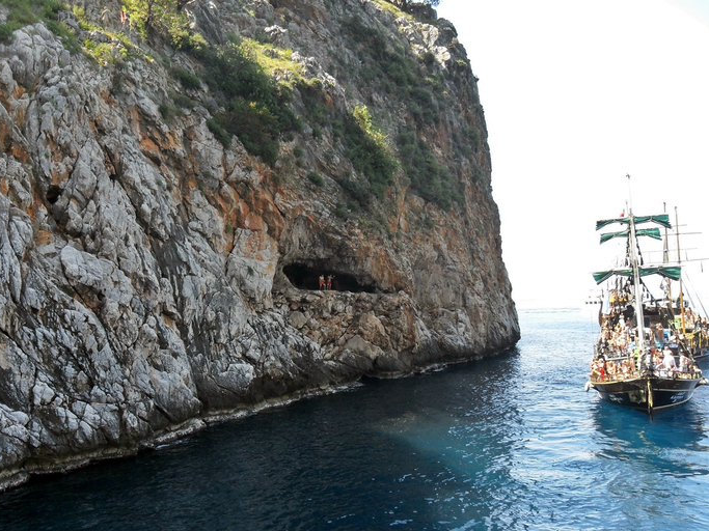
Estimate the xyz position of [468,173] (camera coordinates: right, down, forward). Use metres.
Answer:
(14.05, -11.27, 58.62)

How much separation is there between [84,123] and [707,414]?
1391 inches

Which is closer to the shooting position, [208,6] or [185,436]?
[185,436]

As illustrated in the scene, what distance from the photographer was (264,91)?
113ft

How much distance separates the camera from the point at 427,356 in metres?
42.6

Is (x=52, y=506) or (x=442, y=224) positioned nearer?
(x=52, y=506)

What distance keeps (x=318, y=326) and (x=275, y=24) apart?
30271mm

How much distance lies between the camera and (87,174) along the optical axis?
22.3m

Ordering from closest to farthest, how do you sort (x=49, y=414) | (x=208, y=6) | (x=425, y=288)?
(x=49, y=414)
(x=208, y=6)
(x=425, y=288)

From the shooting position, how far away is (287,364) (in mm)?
30564

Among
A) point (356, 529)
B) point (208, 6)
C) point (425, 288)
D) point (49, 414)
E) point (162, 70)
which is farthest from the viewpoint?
point (425, 288)

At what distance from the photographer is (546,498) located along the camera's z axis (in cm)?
1630

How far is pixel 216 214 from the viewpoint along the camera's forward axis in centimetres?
2913

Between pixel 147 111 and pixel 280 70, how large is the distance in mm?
14026

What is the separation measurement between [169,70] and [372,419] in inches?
978

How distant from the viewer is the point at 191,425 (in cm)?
2368

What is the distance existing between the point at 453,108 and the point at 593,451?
47.1m

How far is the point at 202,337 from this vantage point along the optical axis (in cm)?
2566

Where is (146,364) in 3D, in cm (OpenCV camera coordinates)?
(-926, 443, 2188)

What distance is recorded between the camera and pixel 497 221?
64.4 meters

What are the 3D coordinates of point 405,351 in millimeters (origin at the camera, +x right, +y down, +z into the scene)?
(4258, 7127, 39934)

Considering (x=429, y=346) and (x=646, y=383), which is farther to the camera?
(x=429, y=346)

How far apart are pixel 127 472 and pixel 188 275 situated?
10.1 metres
